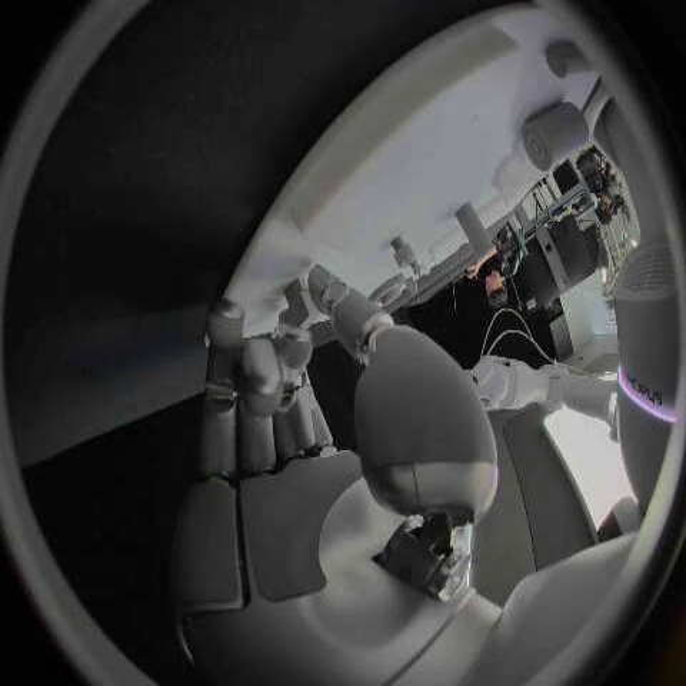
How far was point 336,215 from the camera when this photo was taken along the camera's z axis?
0.070 meters

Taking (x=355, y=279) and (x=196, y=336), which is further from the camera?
(x=355, y=279)

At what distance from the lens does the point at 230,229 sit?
7.1 cm

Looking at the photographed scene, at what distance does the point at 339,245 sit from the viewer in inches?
3.57

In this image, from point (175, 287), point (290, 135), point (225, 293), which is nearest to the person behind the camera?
point (290, 135)

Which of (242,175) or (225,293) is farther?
(225,293)

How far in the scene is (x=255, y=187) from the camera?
0.204ft

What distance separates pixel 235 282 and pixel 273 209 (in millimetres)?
40

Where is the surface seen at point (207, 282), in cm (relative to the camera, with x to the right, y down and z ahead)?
(-6.9, -2.6, 8.7)

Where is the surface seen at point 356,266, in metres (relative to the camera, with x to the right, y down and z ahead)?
(0.016, -0.051, 0.158)

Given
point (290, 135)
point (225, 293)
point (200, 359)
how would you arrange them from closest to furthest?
1. point (290, 135)
2. point (225, 293)
3. point (200, 359)

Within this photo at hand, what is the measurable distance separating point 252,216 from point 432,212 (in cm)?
10.8

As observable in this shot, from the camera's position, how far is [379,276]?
0.731ft

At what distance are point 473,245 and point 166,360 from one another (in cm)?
25.0

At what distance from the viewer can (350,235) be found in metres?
0.088

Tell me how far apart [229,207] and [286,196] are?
24 millimetres

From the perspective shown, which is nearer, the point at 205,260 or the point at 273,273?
the point at 205,260

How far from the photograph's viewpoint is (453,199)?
4.04 inches

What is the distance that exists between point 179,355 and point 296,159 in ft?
0.462

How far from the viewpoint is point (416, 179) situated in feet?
0.230

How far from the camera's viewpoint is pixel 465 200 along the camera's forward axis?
112 mm

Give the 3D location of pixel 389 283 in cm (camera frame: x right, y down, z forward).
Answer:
(7.3, -6.6, 26.0)

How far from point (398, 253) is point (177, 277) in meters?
0.125
